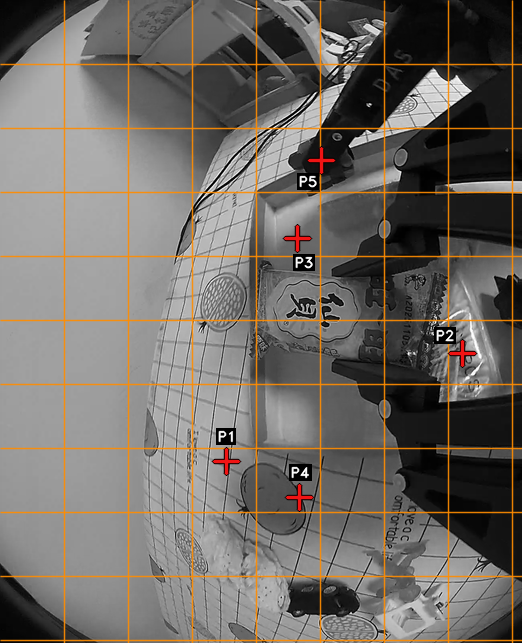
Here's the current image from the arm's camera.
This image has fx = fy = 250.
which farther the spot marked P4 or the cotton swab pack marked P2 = the spot marked P4
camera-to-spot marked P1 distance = 0.201 m
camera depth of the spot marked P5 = 0.121 m
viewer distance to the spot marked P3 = 0.213 m
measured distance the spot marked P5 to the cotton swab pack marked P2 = 0.131 m
